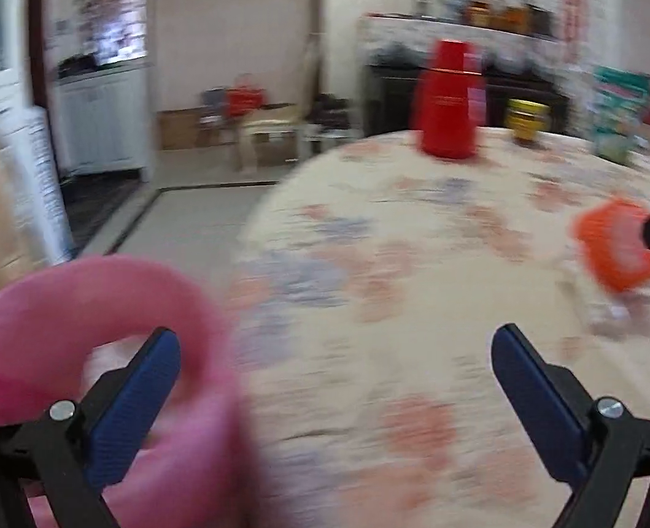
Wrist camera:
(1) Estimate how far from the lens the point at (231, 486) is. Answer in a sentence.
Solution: From the lens, the point at (231, 486) is about 8.2 in away.
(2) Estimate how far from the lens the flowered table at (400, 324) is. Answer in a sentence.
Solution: From the lens, the flowered table at (400, 324) is about 11.6 in away.
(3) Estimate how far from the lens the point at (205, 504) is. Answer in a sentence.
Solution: From the lens, the point at (205, 504) is about 7.5 in away.
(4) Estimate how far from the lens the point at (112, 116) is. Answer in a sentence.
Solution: From the lens, the point at (112, 116) is about 100.9 in away.
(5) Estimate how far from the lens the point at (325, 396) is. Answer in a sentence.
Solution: From the lens, the point at (325, 396) is about 9.3 in away.
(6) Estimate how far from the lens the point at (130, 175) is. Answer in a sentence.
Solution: From the lens, the point at (130, 175) is about 114.4 in away.
